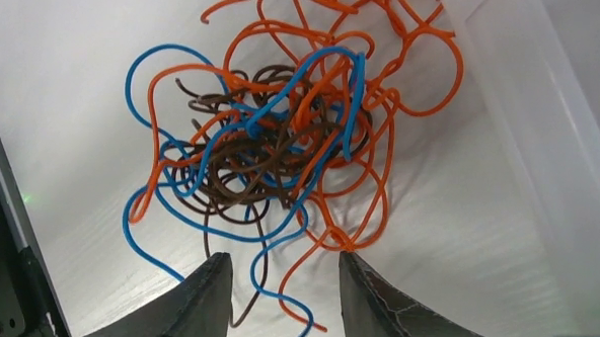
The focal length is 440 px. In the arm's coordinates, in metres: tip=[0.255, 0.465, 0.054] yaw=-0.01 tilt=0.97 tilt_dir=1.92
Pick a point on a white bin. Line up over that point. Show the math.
White bin: pixel (589, 38)
Where the gripper would land: (328, 248)
Error right in the image: about 0.092 m
Error up in the image: about 0.071 m
Image right, in the arm's axes = (cos(yaw), sin(yaw)) = (cos(-0.01), sin(-0.01)) = (1.000, -0.010)
Image up, in the arm's axes = (-sin(yaw), cos(yaw)) = (0.010, 1.000)
Move = error right * image right + error up * image up = 0.092 * (1.000, -0.010) + 0.071 * (0.010, 1.000) = (0.093, 0.070) m
Goal = tip + move = (0.255, 0.465) + (0.093, 0.070) = (0.348, 0.535) m
Length of the move = sqrt(0.093^2 + 0.070^2) = 0.116 m
Lined up before moving (within 0.02 m)? 0.116 >= 0.02, so no
